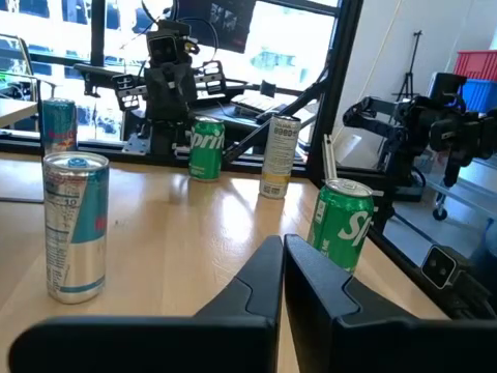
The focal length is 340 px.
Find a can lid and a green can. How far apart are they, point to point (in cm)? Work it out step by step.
Can lid: at (350, 188), depth ~ 38.0 cm
Green can: at (343, 213), depth ~ 36.6 cm
Offset across the image ~ 3.1 cm
Depth offset = 38.0 - 36.6 = 1.4 cm
Distance = sqrt(offset across the image**2 + depth offset**2) = sqrt(3.1**2 + 1.4**2) = 3.4 cm
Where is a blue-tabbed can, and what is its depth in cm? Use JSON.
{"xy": [60, 117], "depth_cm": 54.0}
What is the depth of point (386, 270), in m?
0.467
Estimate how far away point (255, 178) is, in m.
0.755
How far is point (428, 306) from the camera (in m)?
0.403
